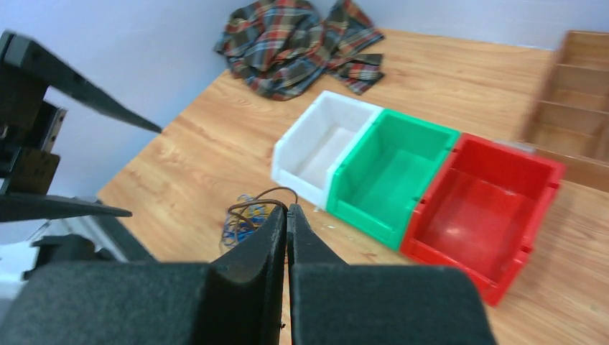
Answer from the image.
Distance of the surface at (136, 121) from camera < 20 centimetres? Write 1 for yes and 0 for no.
0
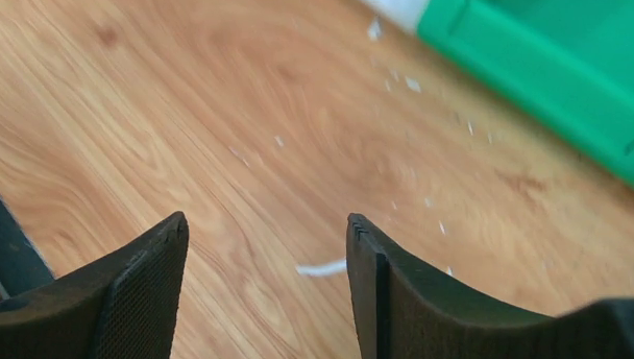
Distance of the surface at (126, 3) from camera < 10 centimetres? Write 1 for yes and 0 for no.
0
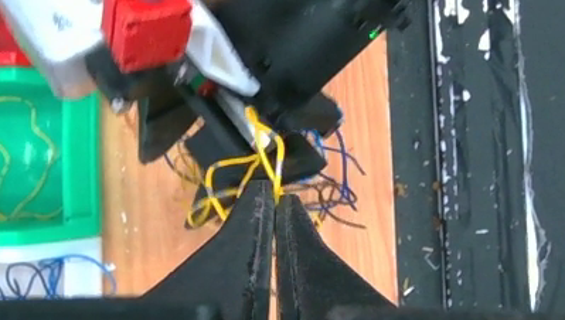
Distance of the surface at (74, 281) from camera < 60 centimetres? Write 1 for yes and 0 for no.
1
